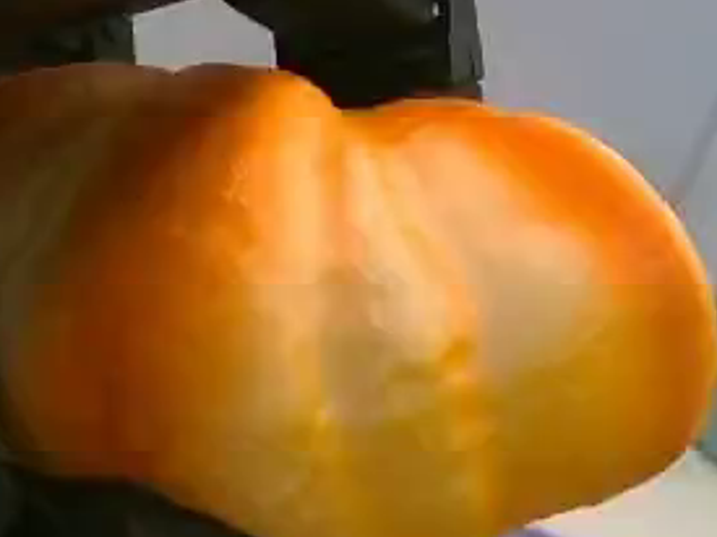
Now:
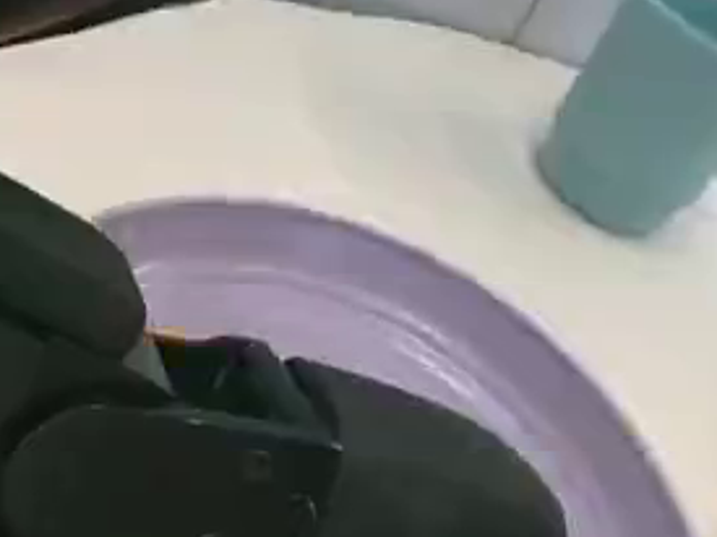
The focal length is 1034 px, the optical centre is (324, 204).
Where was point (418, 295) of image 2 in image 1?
out of view
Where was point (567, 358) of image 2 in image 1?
out of view
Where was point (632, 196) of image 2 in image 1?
out of view
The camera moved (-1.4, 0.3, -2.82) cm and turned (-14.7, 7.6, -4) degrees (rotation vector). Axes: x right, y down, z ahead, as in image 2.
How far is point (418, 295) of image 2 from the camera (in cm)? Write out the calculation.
Match in image 1: out of view, so can't triangulate
Depth by eye ≈ 33.9 cm
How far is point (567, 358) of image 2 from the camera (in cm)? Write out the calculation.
Match in image 1: out of view, so can't triangulate
Depth by eye ≈ 33.2 cm
